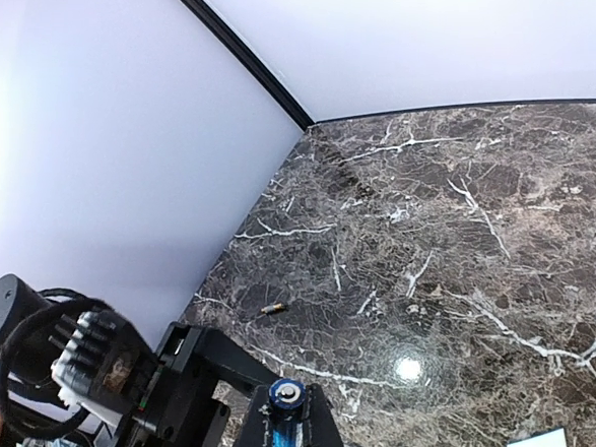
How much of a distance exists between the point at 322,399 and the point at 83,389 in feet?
0.27

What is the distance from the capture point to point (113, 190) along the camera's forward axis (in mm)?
658

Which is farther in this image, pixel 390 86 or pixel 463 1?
pixel 390 86

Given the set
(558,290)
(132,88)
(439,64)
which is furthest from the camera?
(132,88)

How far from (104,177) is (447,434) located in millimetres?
727

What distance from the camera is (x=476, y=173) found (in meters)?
0.46

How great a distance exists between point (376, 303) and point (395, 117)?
0.40 metres

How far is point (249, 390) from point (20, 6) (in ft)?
2.69

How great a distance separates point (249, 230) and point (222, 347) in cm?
58.6

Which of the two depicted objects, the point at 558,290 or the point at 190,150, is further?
the point at 190,150

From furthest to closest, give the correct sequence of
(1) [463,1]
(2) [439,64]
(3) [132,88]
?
(3) [132,88] → (2) [439,64] → (1) [463,1]

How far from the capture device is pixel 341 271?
516mm

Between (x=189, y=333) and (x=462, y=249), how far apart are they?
1.140ft

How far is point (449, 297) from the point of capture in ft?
1.24

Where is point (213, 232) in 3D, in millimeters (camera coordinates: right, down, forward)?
(-200, 21, 810)

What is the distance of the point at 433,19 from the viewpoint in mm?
467

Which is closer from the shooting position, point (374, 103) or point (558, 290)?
point (558, 290)

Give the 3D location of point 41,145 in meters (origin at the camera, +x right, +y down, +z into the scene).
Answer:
(-0.509, -0.155, 0.549)

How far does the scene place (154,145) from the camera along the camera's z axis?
0.70 metres

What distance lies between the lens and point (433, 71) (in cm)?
55.6

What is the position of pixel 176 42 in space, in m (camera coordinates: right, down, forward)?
(-0.282, -0.424, 0.702)

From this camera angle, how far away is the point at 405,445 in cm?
30.1

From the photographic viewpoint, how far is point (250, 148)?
2.805ft
